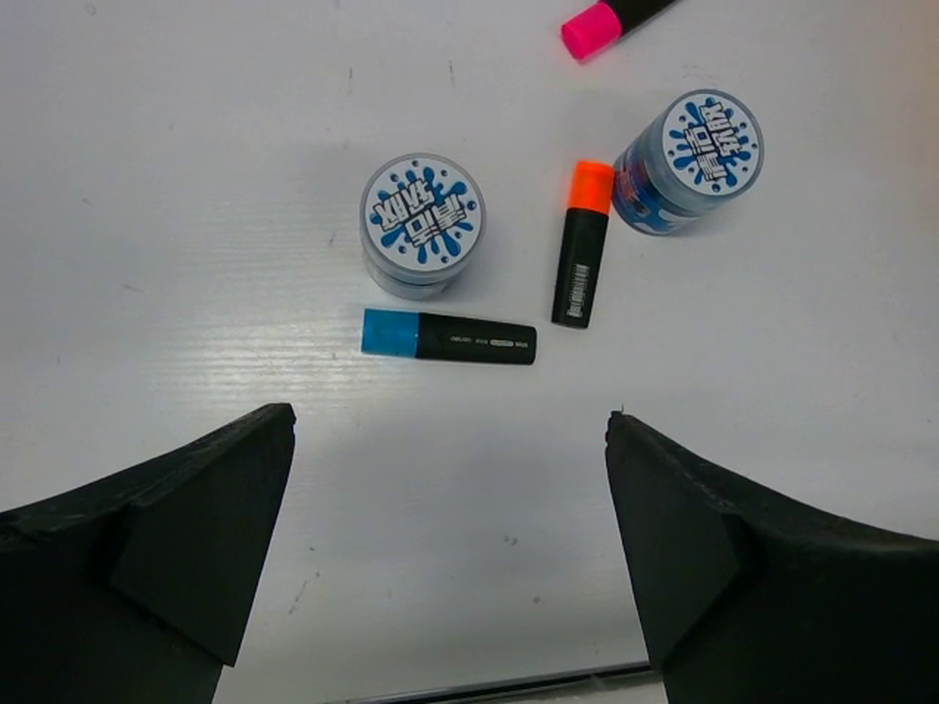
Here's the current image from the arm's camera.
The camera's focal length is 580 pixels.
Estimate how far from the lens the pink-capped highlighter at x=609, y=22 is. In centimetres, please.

36.9cm

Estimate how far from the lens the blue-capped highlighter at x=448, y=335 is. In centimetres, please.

33.9cm

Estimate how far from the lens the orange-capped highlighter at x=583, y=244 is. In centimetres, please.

35.6cm

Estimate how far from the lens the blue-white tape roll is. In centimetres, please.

28.7cm

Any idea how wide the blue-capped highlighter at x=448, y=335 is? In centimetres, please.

2.6cm

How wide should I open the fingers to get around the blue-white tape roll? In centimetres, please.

6.1cm

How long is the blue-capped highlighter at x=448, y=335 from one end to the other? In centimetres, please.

10.5cm

